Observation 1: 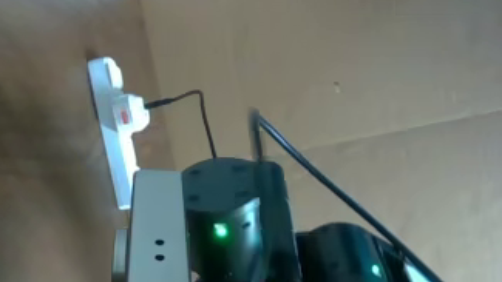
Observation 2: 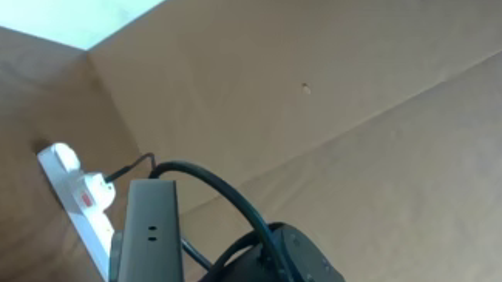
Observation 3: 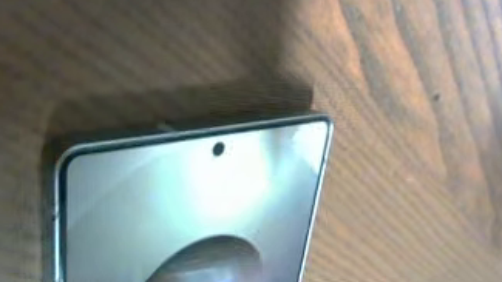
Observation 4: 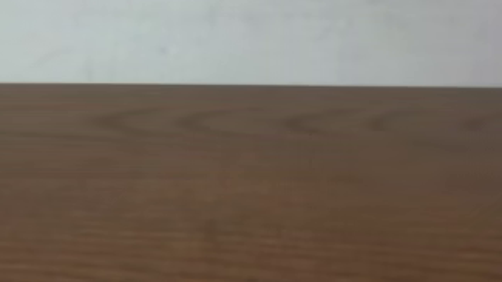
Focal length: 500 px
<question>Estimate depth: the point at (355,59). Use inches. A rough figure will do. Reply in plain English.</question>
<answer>That's 26 inches.</answer>
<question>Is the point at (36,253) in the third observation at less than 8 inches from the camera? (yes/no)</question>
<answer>yes</answer>
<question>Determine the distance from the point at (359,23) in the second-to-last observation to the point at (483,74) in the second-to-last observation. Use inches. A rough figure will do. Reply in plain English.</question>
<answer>About 4 inches.</answer>
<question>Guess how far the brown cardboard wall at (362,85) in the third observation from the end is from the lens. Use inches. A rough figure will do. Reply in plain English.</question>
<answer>40 inches or so.</answer>
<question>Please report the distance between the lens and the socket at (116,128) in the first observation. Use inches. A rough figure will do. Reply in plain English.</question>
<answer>About 26 inches.</answer>
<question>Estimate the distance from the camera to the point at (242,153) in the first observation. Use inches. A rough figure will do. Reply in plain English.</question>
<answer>It's roughly 43 inches from the lens.</answer>
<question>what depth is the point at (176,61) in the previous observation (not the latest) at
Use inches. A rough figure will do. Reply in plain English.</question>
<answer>It's about 4 inches away.</answer>
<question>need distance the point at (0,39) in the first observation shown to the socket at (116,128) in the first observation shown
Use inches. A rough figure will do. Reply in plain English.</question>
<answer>Looks like 9 inches.</answer>
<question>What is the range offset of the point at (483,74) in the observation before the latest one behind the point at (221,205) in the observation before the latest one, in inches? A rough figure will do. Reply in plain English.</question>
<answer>Just about 4 inches.</answer>
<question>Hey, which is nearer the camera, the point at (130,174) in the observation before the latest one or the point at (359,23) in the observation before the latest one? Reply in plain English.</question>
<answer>The closer one is the point at (130,174) in the observation before the latest one.</answer>
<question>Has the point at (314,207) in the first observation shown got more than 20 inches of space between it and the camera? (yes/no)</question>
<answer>yes</answer>
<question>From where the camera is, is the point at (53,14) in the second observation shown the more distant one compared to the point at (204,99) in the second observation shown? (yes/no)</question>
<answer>no</answer>
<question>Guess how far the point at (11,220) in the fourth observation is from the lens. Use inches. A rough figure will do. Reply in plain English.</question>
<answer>Roughly 14 inches from the viewpoint.</answer>
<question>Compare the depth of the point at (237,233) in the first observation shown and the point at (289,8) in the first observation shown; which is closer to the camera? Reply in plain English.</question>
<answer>Going with the point at (237,233) in the first observation shown.</answer>
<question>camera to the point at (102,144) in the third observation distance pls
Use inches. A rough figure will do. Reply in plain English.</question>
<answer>It's roughly 4 inches from the lens.</answer>
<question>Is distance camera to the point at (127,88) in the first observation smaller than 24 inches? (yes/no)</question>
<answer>no</answer>
